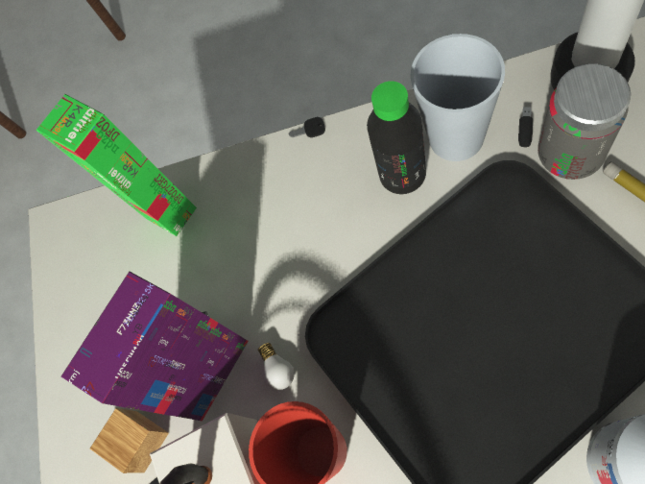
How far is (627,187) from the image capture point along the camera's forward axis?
0.552 meters

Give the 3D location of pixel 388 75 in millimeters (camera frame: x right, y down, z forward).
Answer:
(163, -413, 1472)

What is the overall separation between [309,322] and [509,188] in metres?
0.235

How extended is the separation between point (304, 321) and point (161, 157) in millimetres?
1060

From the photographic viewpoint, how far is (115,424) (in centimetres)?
54.0

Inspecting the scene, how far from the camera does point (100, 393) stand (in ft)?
1.339

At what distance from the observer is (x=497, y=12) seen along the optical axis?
147.2 cm

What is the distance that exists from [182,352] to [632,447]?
1.091ft

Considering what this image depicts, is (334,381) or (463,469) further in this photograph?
(334,381)

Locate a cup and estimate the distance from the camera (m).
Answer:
[457,85], 0.582 m

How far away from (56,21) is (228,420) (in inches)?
65.28

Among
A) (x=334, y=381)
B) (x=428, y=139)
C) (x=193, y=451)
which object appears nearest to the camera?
(x=193, y=451)

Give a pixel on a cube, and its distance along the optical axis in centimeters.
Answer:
(129, 441), 53.2 centimeters

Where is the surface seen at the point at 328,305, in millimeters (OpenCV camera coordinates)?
(6, 62, 576)

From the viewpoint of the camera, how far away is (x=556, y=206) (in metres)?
0.565

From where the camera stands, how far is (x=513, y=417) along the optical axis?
1.668 feet

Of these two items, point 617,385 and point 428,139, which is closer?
point 617,385

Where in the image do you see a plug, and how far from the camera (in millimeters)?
[525, 128], 590 millimeters

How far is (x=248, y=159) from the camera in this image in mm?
657

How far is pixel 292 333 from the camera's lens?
578 mm
